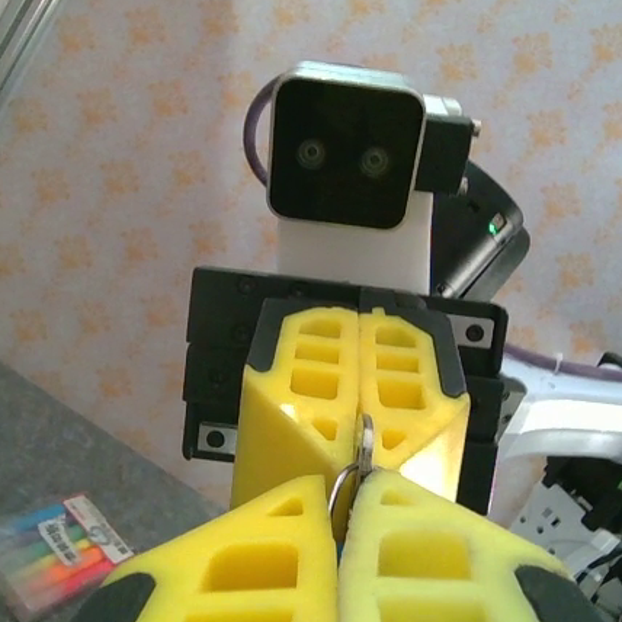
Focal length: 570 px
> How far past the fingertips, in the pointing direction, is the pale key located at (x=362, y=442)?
About 0.4 in
